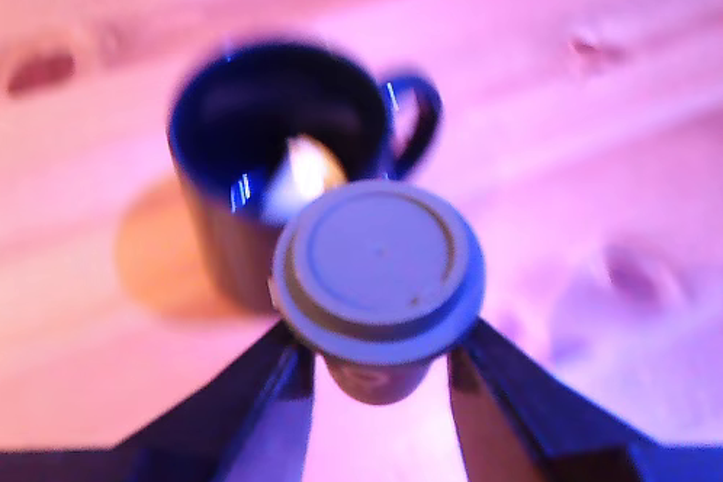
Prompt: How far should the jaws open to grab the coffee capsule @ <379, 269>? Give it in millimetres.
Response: 36 millimetres

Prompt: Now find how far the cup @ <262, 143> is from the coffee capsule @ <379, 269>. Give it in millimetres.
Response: 205 millimetres

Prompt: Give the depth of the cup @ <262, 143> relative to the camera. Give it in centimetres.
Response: 30.4 centimetres

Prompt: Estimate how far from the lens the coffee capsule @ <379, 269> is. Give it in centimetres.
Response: 10.6 centimetres

